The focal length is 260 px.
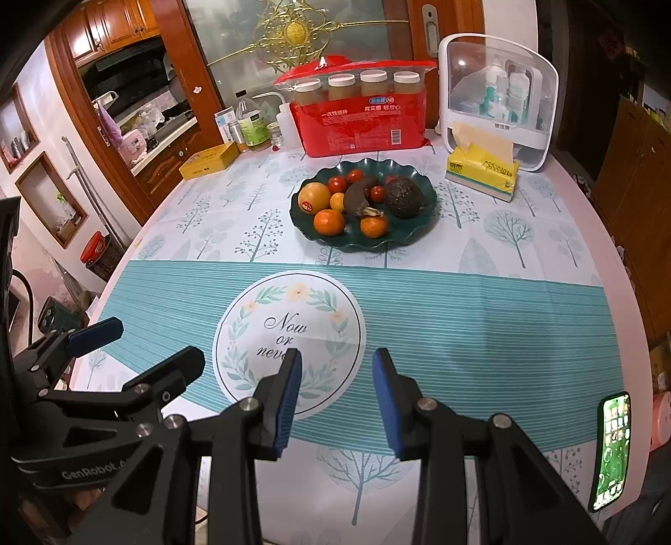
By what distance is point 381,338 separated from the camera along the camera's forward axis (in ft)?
0.929

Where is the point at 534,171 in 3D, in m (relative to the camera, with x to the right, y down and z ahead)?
(0.457, -0.272, 0.415)

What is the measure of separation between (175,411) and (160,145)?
164.9 centimetres

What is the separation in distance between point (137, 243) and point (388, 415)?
0.717 meters

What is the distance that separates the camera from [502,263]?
1.005 feet

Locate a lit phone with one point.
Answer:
[610, 451]

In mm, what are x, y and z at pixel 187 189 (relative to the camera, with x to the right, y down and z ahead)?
(-435, -288, 615)

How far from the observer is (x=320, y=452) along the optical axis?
0.223 meters

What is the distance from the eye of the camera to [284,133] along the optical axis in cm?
57.8

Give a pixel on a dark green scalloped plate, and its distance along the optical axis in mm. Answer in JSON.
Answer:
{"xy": [407, 228], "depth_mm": 358}

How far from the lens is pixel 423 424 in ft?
0.234

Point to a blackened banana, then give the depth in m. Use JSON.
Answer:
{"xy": [359, 194], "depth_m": 0.356}

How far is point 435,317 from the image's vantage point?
28.5 centimetres

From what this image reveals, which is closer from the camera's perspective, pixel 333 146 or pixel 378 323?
pixel 378 323

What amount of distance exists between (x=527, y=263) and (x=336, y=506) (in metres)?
0.392

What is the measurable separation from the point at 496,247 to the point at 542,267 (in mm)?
81

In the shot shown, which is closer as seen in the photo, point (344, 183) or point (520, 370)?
point (520, 370)

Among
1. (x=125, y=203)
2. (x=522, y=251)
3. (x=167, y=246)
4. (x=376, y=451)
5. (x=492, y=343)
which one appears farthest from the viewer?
(x=125, y=203)

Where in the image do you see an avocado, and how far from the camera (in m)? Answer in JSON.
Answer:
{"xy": [404, 197], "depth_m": 0.337}

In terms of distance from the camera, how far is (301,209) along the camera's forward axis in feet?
1.349

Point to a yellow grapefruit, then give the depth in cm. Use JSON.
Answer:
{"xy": [315, 197], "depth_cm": 38.5}

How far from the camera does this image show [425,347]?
0.268m
